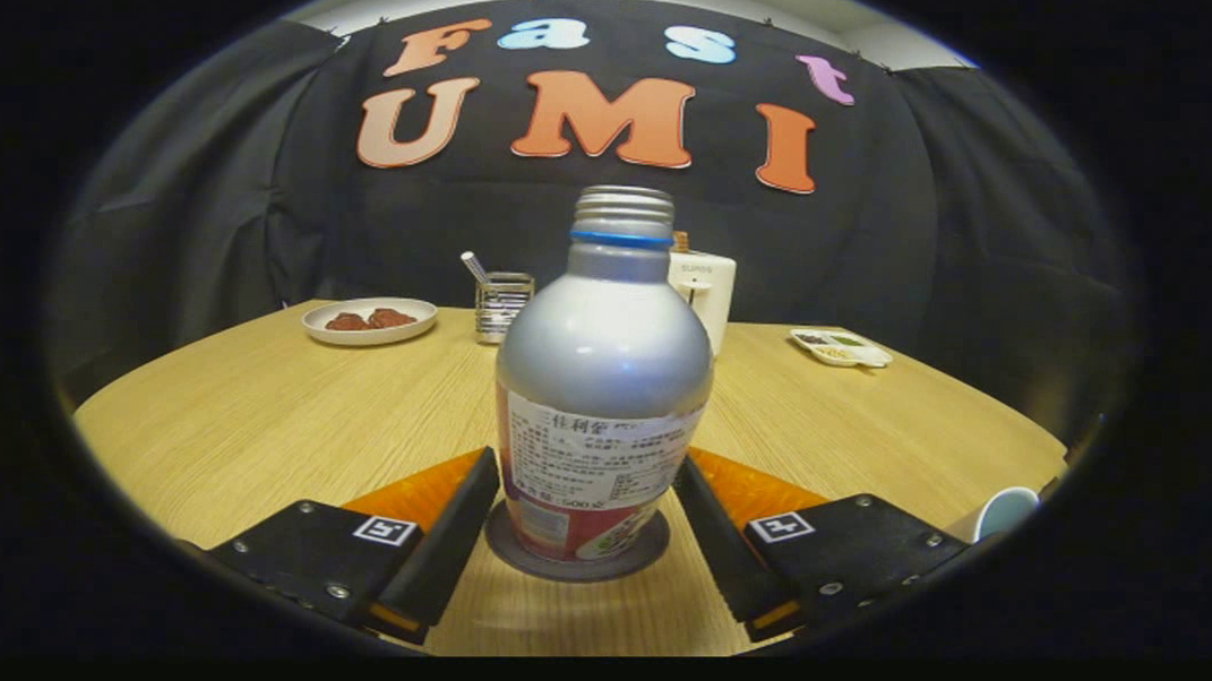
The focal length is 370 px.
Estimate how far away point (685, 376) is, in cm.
9.6
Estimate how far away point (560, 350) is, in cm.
9.5
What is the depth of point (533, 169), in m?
0.712
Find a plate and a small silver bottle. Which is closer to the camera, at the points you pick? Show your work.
Plate: at (401, 335), depth ≈ 43.6 cm
Small silver bottle: at (602, 369), depth ≈ 9.2 cm
Compare the depths: 9.2 < 43.6
Answer: small silver bottle
